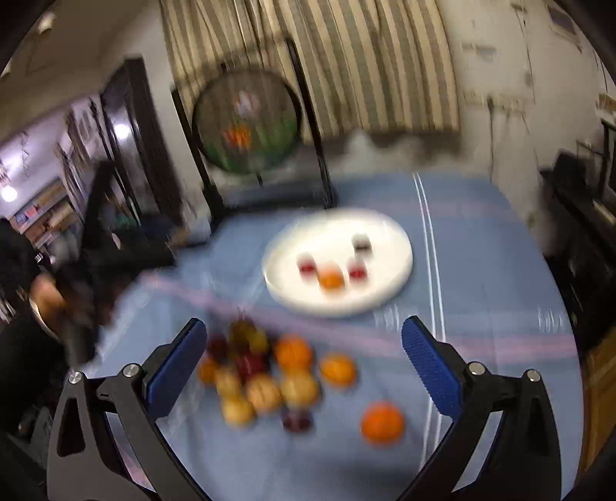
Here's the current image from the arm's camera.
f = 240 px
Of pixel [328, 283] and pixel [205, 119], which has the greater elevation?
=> Pixel [205, 119] is higher.
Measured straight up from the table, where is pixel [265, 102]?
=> It's 29 cm up.
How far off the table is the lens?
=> The camera is at 28 cm.
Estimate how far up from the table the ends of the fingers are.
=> I'd estimate 17 cm.
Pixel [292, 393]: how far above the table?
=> It's 3 cm up.
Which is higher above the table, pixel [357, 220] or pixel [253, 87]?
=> It's pixel [253, 87].
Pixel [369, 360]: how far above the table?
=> Its height is 0 cm.
